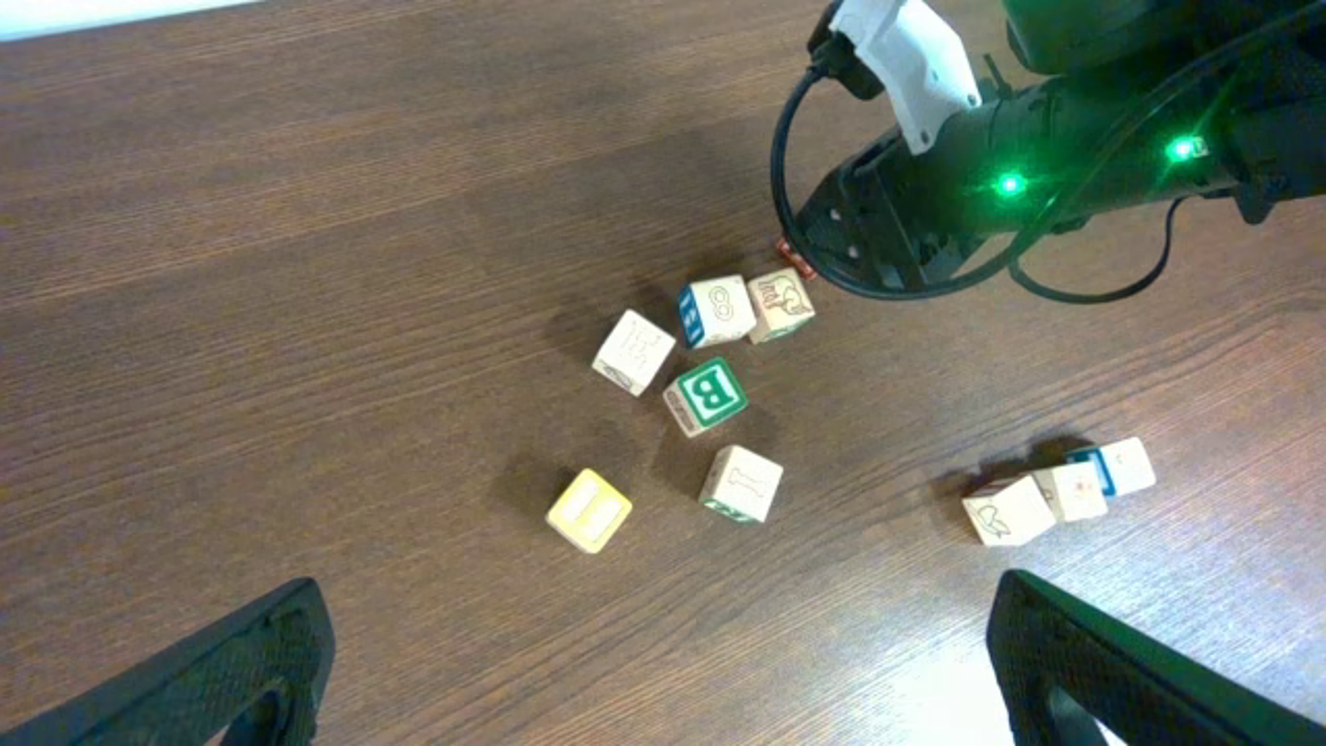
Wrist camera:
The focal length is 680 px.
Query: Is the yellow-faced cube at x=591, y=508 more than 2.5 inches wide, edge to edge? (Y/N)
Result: N.
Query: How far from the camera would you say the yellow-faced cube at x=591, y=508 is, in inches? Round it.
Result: Roughly 13 inches.
